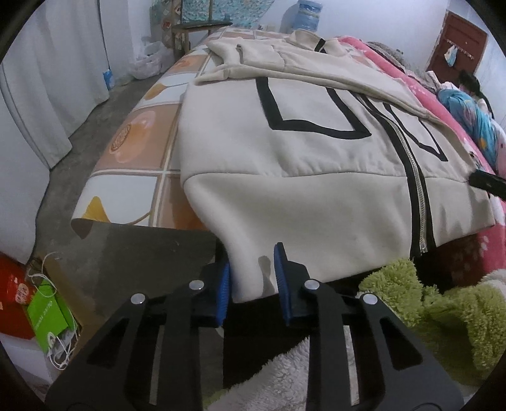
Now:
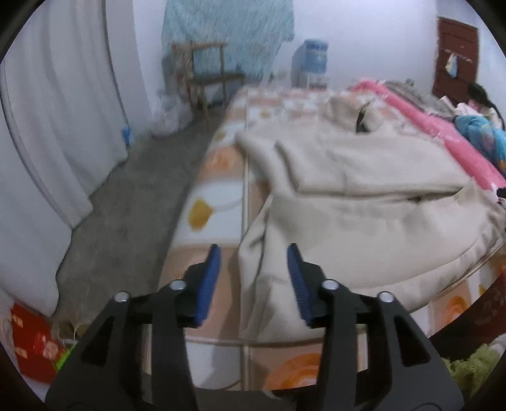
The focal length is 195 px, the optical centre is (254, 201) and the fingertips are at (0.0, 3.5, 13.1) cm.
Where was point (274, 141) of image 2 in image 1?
[235, 45]
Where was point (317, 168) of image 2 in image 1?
[265, 57]
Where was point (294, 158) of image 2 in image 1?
[247, 51]
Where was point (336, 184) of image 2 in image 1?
[277, 64]
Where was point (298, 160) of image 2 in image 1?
[250, 52]
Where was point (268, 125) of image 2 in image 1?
[233, 39]
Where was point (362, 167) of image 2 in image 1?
[307, 65]
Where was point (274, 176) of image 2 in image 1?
[227, 56]
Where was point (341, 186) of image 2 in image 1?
[282, 66]
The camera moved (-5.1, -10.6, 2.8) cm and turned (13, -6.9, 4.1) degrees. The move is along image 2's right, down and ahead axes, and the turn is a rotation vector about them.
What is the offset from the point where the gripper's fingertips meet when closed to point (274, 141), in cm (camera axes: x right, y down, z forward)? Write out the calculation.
In image 1: (235, 45)
Lens distortion: too large to triangulate
Depth ≈ 29.2 cm
Right of the camera ≈ 3.1 cm
Down from the camera ≈ -9.4 cm
Offset = (right, down, depth) - fingertips = (3.1, -9.4, 29.2) - (0.0, 3.5, 13.1) = (3.1, -12.9, 16.1) cm
Would closing now pinch that exact spot? no
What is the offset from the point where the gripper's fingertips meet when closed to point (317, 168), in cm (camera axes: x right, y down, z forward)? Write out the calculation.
In image 1: (265, 57)
Lens distortion: too large to triangulate
Depth ≈ 24.4 cm
Right of the camera ≈ 8.3 cm
Down from the camera ≈ -4.4 cm
Offset = (right, down, depth) - fingertips = (8.3, -4.4, 24.4) - (0.0, 3.5, 13.1) = (8.3, -7.9, 11.3) cm
Would closing now pinch that exact spot? no
